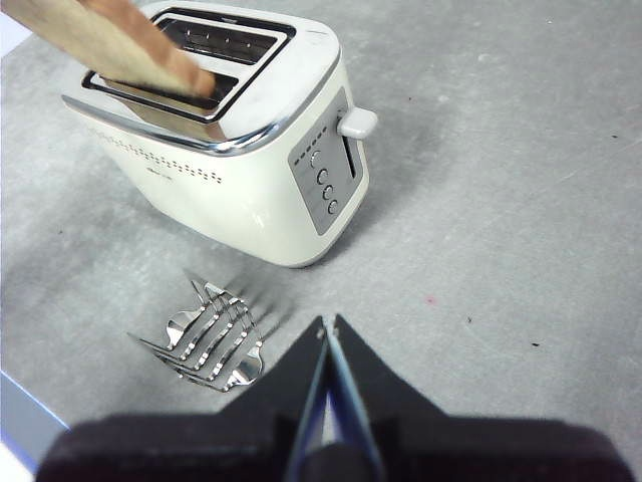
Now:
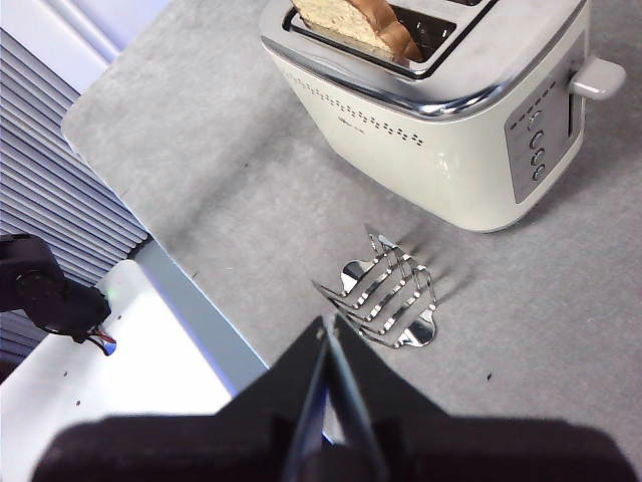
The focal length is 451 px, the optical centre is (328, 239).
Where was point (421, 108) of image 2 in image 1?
[214, 147]
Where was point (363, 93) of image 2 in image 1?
[162, 139]
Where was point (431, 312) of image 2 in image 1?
[258, 349]
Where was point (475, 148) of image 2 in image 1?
[267, 181]
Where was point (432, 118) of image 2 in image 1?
[224, 155]
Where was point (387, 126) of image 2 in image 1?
[188, 167]
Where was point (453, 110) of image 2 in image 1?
[241, 146]
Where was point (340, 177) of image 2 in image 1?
[164, 233]
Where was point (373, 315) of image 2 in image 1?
[201, 363]
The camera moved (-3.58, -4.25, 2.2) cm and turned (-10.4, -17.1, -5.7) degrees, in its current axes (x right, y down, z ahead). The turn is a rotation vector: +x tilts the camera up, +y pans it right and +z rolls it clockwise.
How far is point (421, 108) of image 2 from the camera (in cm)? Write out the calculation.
In image 1: (214, 147)
Lens distortion: small
With the camera's turn undone = (214, 147) rotated by (10.4, 17.1, 5.7) degrees = (363, 56)
Shift in x = 363 - 421 = -58 px
Pixels from centre = 363 - 328 = 35 px
Depth = (focal length * move right - pixels from centre * move ahead) / shift = (451 * (-3.58) - 35 * 2.2) / (-58) = (-1614.58 - 77) / (-58) = -1691.58 / (-58) = 29.2 cm
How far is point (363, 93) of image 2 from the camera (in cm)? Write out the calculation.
In image 1: (162, 139)
Lens distortion: small
With the camera's turn undone = (162, 139) rotated by (10.4, 17.1, 5.7) degrees = (313, 47)
Shift in x = 313 - 363 = -50 px
Pixels from centre = 313 - 328 = -15 px
Depth = (focal length * move right - pixels from centre * move ahead) / shift = (451 * (-3.58) - (-15) * 2.2) / (-50) = (-1614.58 - (-33)) / (-50) = -1581.58 / (-50) = 31.6 cm
